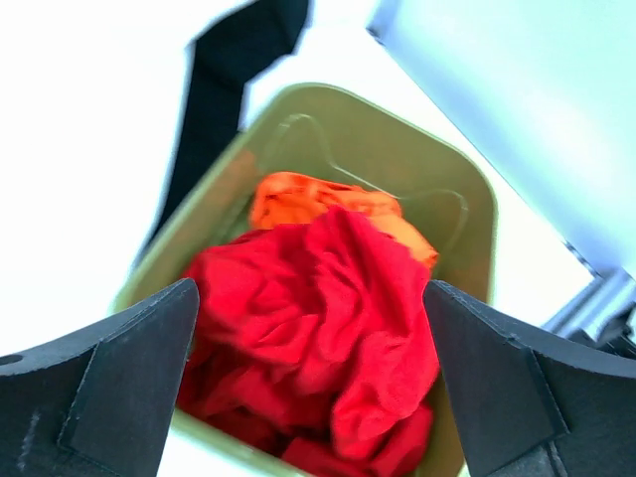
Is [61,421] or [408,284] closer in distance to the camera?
[61,421]

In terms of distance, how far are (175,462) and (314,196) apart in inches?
11.87

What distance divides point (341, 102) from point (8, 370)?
1.429 ft

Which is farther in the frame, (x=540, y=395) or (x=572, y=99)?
(x=572, y=99)

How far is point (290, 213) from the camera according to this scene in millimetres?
431

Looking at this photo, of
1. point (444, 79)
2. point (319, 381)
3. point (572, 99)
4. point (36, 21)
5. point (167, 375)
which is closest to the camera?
point (167, 375)

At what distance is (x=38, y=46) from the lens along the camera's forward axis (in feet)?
1.144

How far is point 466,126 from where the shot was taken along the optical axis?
33.09 inches

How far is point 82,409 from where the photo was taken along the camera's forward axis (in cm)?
7.7

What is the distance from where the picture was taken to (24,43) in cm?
34.6

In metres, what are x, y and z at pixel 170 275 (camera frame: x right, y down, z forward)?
(-0.126, 0.028, 0.325)

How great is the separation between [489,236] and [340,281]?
0.190 meters

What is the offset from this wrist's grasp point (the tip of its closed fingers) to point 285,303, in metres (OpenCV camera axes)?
(-0.024, 0.028, 0.151)

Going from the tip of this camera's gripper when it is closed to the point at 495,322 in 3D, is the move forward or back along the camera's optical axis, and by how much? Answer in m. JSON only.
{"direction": "back", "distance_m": 0.048}

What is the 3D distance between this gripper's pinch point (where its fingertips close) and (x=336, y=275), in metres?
0.164

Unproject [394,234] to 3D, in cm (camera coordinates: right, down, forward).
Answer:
(7.9, -0.9, 41.0)

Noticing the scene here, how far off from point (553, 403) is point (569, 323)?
635 millimetres

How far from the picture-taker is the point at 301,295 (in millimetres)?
312

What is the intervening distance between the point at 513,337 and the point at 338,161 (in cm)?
45.0

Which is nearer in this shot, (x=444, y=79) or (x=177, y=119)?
(x=177, y=119)

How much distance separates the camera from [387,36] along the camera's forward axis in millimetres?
913

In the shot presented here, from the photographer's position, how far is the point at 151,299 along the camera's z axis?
121 mm

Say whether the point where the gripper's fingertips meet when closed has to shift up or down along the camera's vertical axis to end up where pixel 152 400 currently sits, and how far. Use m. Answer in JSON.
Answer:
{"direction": "down", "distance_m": 0.026}

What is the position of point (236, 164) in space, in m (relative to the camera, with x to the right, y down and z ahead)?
(-0.079, -0.074, 0.368)

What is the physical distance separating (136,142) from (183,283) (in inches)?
12.23

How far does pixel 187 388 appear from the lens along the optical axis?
0.336 metres

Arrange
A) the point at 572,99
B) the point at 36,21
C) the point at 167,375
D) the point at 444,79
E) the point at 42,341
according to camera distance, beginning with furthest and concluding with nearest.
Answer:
the point at 444,79
the point at 572,99
the point at 42,341
the point at 36,21
the point at 167,375
